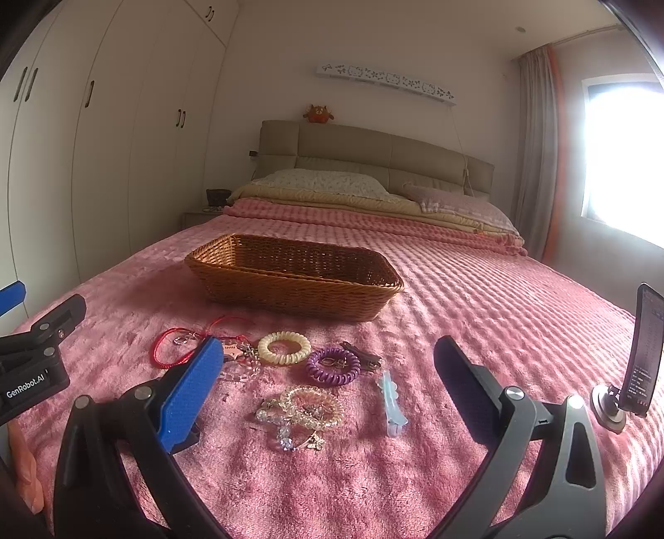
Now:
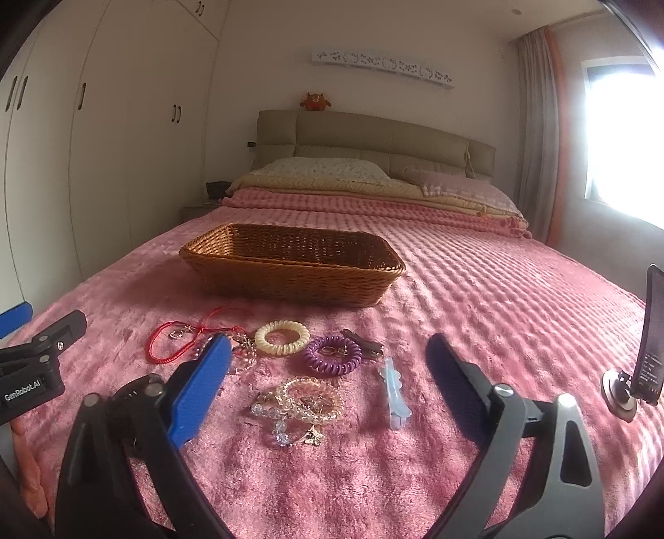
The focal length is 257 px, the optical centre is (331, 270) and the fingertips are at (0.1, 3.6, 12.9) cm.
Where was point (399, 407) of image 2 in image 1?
[396, 415]
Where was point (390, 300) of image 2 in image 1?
[387, 315]
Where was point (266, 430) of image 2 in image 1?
[270, 435]
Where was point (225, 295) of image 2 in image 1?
[227, 304]
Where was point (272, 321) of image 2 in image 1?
[274, 332]
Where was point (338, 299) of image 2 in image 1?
[337, 313]
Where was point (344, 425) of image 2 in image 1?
[344, 432]
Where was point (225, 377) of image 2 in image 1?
[228, 383]
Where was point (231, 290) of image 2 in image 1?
[234, 300]
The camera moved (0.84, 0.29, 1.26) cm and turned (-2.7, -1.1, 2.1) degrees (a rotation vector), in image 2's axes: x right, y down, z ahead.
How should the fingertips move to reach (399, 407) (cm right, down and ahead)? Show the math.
Same point in image 1: (396, 415)
Lens distortion: too large to triangulate
Depth by eye ≈ 18.2 cm
Right of the camera ≈ 5.5 cm
Down from the camera ≈ 11.1 cm
Offset = (right, down, depth) − fingertips = (5.5, 11.1, 18.2) − (0.1, 3.6, 12.9) = (5.4, 7.5, 5.3) cm
Between the fingers? no
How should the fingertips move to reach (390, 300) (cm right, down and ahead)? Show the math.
Same point in image 1: (387, 315)
Lens distortion: small
With the camera's turn undone = (387, 315) rotated by (2.7, 1.1, -2.1) degrees = (393, 301)
Shift in x = 393 − 390 = 3 px, too small to triangulate
Depth by eye ≈ 35.3 cm
Right of the camera ≈ 8.3 cm
Down from the camera ≈ 4.3 cm
Offset = (right, down, depth) − fingertips = (8.3, 4.3, 35.3) − (0.1, 3.6, 12.9) = (8.2, 0.7, 22.4) cm
Between the fingers? no
